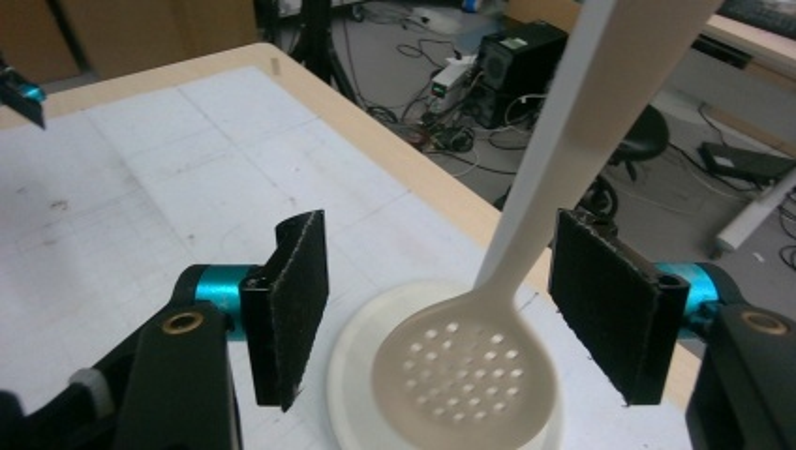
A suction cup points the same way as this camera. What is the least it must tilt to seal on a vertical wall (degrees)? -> 47
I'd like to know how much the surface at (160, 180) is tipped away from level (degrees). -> 0
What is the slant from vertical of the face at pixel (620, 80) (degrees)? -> 7
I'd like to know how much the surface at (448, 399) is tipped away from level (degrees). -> 52
